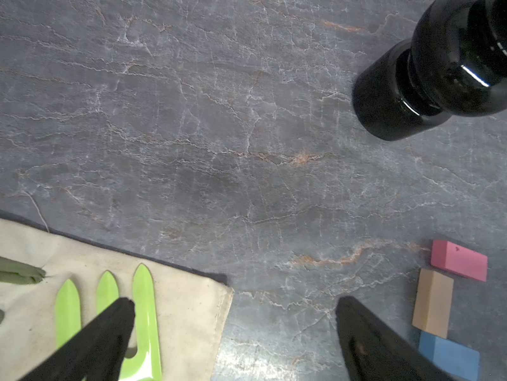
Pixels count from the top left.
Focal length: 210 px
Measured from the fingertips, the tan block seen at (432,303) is 25.4 cm away.
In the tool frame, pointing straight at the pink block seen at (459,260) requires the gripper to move down.
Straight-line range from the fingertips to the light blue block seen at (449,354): 27.9 cm.
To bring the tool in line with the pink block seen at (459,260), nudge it right.
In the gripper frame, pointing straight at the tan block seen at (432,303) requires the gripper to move down.
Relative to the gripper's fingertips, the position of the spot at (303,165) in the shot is higher.
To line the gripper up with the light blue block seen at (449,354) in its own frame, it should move 22.5 cm right and 15.4 cm down.
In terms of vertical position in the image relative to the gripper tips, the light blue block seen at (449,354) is further down.
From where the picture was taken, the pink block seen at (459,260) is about 23.7 cm away.
